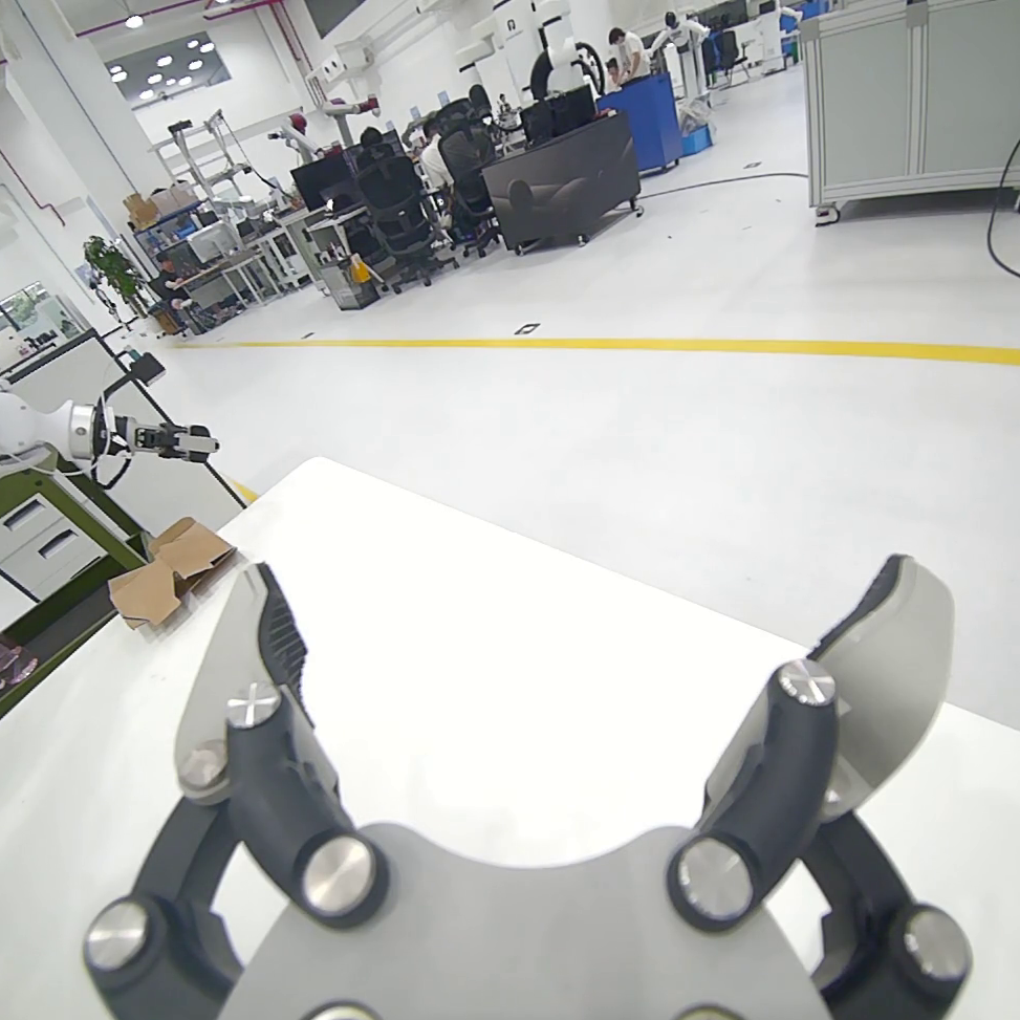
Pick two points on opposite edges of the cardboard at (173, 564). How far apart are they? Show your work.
Actual size: about 14.3 cm
Endpoints: (121, 616), (210, 530)
Apparent size = sqrt((210 - 121)^2 + (616 - 530)^2) = 124 px
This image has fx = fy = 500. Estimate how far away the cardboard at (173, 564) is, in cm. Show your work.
Distance = focal length * actual size / apparent size = 500 * 14.3 / 124 = 57.7 cm
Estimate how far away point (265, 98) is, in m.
6.023
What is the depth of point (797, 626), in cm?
100.8
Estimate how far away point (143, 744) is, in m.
0.471
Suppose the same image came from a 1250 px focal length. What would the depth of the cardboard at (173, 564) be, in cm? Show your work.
Distance = focal length * actual size / apparent size = 1250 * 14.3 / 124 = 144.2 cm
